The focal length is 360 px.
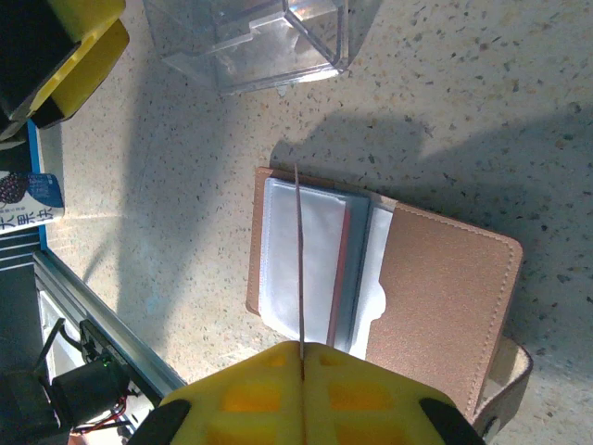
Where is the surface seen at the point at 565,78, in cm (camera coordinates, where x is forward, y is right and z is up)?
(13.1, 9.8, 5.4)

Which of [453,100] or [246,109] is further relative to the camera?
[246,109]

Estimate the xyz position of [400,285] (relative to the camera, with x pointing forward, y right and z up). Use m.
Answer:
(0.173, 0.049, -0.028)

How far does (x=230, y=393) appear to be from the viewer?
6.9 centimetres

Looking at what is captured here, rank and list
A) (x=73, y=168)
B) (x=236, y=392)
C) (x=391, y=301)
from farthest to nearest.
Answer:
(x=73, y=168), (x=391, y=301), (x=236, y=392)

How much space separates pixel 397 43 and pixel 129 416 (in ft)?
1.63

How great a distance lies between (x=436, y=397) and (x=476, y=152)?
4.79 inches

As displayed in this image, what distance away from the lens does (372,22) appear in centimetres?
17.3

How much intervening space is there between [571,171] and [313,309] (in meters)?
0.14

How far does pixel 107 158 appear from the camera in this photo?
37.9 centimetres

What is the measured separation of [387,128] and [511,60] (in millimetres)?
57

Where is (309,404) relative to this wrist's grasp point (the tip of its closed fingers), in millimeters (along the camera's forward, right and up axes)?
(-31, 1, 4)

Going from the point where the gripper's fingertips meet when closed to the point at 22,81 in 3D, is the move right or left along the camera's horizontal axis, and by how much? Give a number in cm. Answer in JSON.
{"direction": "left", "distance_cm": 10.0}

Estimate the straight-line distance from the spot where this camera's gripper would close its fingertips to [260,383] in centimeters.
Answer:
2.5

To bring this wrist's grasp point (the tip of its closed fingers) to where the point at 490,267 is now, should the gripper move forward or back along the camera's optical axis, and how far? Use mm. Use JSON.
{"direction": "forward", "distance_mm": 53}

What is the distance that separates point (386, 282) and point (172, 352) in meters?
0.27

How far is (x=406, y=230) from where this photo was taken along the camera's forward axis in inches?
6.57

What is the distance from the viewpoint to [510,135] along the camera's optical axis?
5.72 inches

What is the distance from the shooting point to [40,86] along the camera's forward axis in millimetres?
132

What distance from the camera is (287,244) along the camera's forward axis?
21.5 cm

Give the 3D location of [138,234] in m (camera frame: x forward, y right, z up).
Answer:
(0.363, -0.160, -0.008)

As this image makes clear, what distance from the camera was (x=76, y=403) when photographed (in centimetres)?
39.5

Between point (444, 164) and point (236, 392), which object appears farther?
point (444, 164)

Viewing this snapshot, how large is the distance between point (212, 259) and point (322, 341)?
0.400 ft

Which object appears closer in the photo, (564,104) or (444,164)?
(564,104)

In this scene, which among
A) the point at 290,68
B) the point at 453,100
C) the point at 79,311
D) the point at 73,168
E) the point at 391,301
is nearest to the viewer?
the point at 453,100

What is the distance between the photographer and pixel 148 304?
37.7cm
